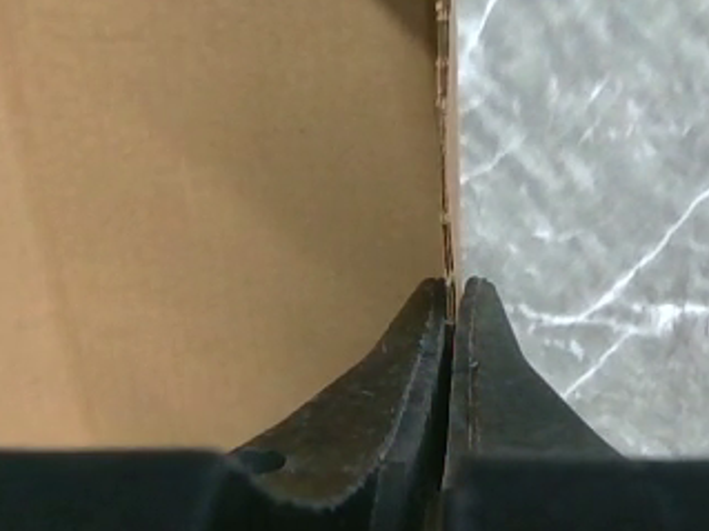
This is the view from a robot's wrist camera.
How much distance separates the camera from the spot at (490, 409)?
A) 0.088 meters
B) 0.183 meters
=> A) 0.088 meters
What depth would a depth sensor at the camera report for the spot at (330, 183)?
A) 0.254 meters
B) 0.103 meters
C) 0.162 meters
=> C) 0.162 meters
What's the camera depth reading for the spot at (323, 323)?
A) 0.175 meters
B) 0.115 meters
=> A) 0.175 meters
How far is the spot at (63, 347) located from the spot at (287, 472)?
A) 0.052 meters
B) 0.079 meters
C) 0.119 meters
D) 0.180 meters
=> C) 0.119 meters
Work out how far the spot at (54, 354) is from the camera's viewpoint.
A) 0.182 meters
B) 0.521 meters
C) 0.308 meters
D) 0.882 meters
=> A) 0.182 meters
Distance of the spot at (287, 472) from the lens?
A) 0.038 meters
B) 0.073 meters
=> B) 0.073 meters
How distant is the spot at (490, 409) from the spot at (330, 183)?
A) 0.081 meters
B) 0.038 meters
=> A) 0.081 meters
